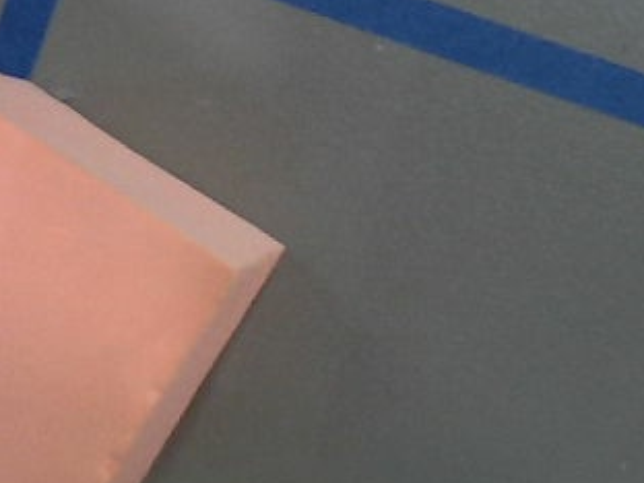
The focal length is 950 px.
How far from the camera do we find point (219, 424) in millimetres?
195

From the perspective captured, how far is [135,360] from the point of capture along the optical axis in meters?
0.14

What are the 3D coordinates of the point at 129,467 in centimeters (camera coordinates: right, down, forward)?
(-2.9, 3.5, 14.8)

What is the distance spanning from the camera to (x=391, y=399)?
192 millimetres

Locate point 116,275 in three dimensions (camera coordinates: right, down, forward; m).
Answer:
(-0.029, 0.005, 0.135)

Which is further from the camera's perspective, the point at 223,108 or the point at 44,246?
the point at 223,108

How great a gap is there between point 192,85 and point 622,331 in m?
0.10

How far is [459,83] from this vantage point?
18.8cm

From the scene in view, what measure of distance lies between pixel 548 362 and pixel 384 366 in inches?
1.28

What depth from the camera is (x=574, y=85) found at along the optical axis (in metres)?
0.19

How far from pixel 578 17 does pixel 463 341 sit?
68 mm

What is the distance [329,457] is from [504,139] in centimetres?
7.3

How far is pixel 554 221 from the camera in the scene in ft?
0.62

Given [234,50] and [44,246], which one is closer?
[44,246]

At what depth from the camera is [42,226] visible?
0.14 m

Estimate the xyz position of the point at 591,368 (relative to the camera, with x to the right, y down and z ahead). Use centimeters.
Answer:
(5.4, 2.5, 18.8)

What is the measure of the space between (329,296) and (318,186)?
0.02 metres

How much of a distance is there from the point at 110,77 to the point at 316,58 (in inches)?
1.65

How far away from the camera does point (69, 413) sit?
137 mm

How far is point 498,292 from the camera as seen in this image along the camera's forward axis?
189 millimetres

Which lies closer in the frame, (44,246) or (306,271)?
(44,246)
